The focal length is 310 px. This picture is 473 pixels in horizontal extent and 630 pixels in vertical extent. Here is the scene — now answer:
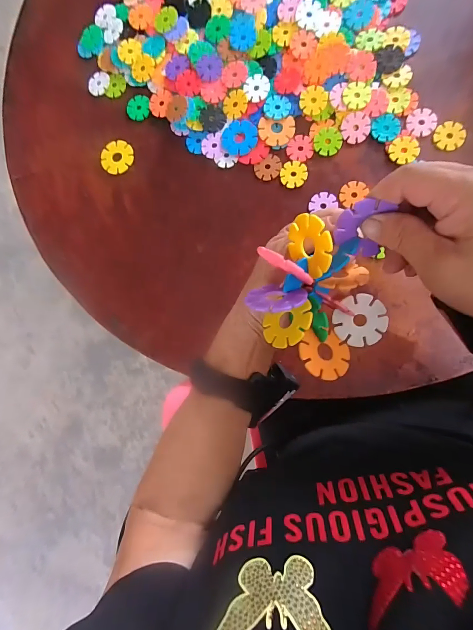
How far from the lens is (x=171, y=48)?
1.347ft

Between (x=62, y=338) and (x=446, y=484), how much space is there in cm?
103.8

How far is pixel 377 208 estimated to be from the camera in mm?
204

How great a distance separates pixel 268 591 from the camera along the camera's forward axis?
0.16 metres

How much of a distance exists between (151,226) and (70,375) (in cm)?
78.0

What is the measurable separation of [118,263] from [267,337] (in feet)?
0.77

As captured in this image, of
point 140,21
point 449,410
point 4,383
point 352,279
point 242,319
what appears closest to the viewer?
point 352,279

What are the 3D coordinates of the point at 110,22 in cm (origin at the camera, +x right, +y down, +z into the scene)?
(-16.5, -38.0, 43.3)

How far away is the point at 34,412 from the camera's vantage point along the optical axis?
3.152ft

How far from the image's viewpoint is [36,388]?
96.2cm

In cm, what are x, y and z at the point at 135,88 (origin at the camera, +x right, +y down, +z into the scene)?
(-13.0, -29.0, 42.3)

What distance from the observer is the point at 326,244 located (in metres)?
0.21

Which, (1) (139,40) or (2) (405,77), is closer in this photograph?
(2) (405,77)

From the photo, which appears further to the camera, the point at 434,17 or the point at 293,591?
the point at 434,17

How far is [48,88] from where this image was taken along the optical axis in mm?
441

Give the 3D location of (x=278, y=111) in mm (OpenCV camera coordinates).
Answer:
(49, -237, 383)

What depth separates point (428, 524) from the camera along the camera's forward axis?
6.86 inches

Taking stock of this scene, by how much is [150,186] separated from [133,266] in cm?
10.6

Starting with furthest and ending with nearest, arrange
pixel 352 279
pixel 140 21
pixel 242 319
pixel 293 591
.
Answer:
pixel 140 21
pixel 242 319
pixel 352 279
pixel 293 591

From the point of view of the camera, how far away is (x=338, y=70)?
37.4 centimetres

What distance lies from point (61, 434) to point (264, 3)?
1066 mm

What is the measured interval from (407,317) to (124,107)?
0.44 m
